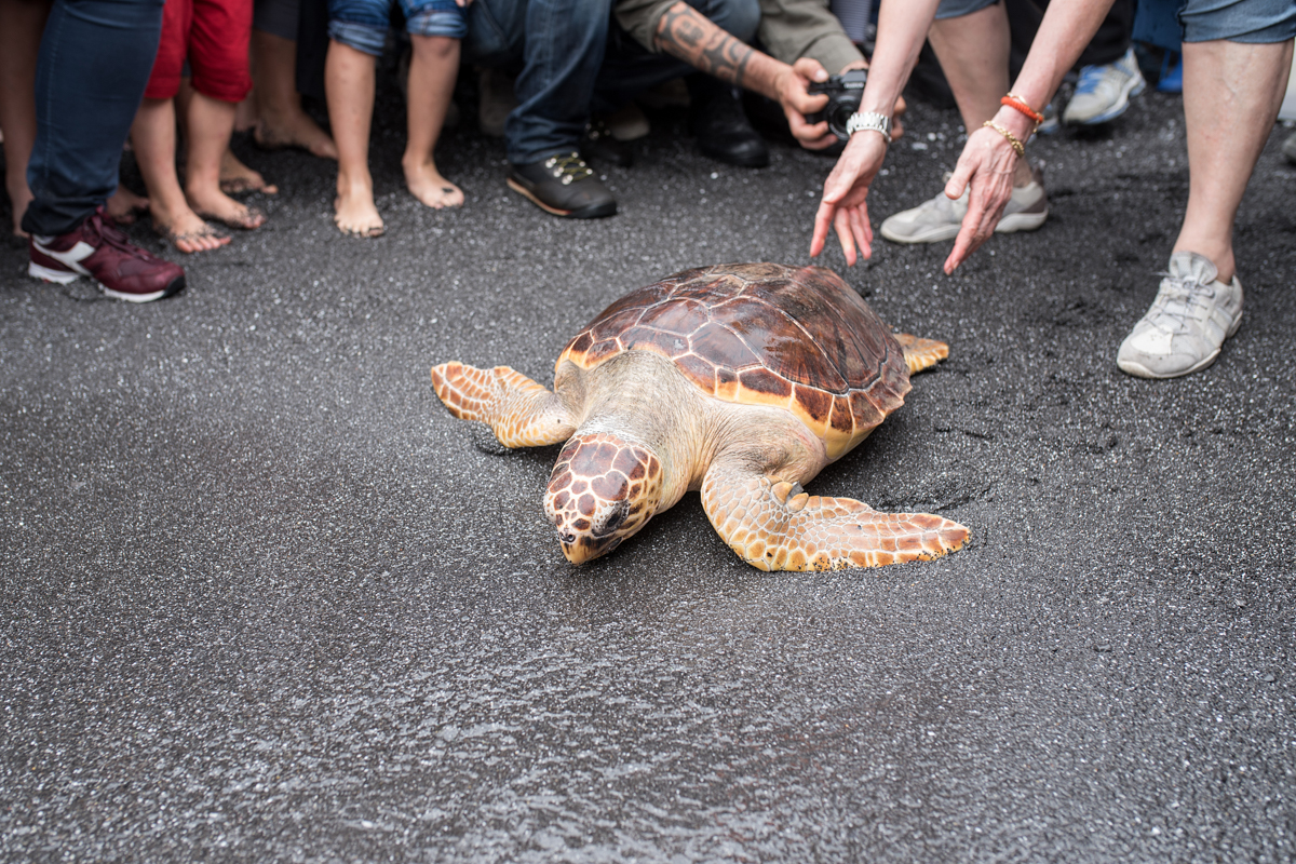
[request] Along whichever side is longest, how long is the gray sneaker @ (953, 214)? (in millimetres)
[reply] 289 millimetres.
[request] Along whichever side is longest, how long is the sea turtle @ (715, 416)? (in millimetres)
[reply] 632 millimetres.
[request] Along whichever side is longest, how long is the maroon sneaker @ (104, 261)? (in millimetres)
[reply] 249 millimetres.
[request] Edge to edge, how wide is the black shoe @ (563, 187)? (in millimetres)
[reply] 120 millimetres.
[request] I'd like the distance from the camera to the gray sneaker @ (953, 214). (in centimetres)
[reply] 183.7 centimetres.
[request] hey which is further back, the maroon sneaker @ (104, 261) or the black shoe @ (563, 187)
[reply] The black shoe.
